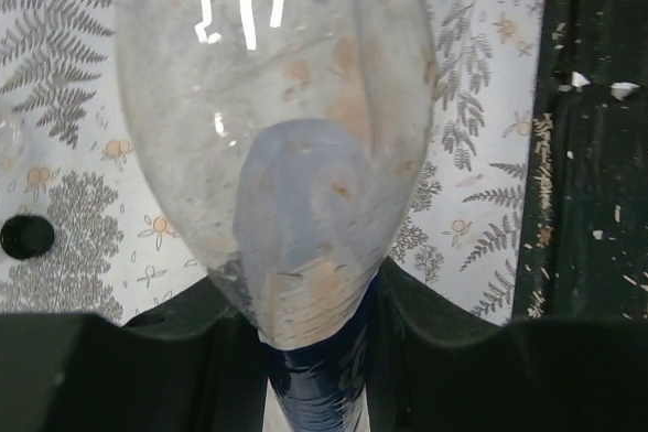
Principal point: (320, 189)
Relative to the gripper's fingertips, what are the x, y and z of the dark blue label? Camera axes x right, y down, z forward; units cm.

(0.1, 2.5, -5.3)

